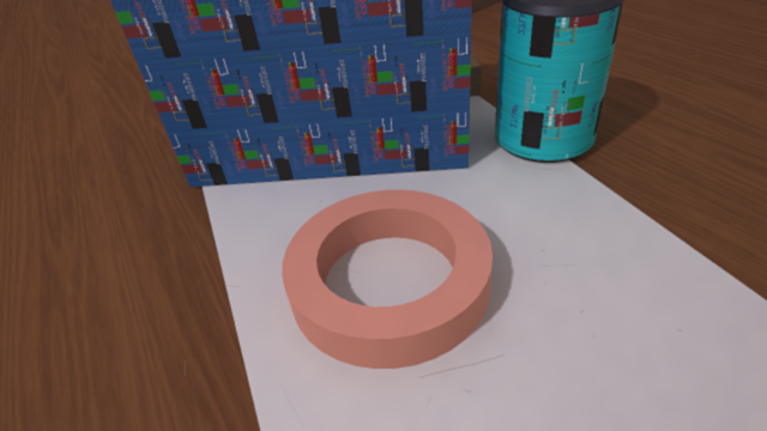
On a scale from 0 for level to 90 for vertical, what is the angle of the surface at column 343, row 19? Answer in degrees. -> about 90°
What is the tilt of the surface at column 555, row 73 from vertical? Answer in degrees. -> about 0°
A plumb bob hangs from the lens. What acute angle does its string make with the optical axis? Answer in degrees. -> about 51°
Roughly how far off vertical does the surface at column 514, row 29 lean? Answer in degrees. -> about 0°
